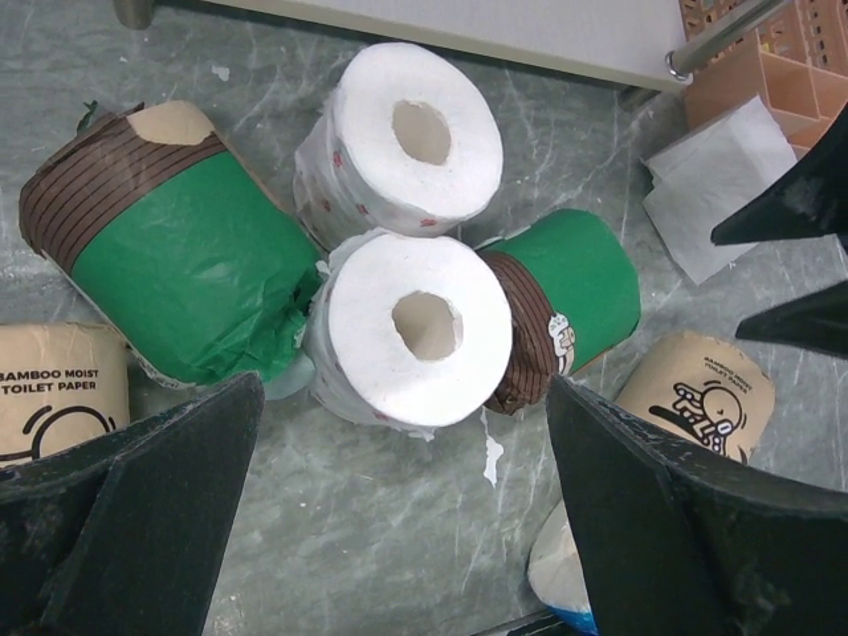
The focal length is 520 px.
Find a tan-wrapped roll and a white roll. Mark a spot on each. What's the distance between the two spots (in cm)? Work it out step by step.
Tan-wrapped roll: pixel (696, 387), depth ≈ 39.6 cm
White roll: pixel (402, 155), depth ≈ 29.5 cm
Difference across the image ≈ 26.5 cm
Depth difference = 39.6 - 29.5 = 10.1 cm
Distance = √(difference across the image² + depth difference²) = √(26.5² + 10.1²) = 28.4 cm
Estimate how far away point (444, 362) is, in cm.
28.6
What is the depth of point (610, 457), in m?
0.108
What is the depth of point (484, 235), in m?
0.448
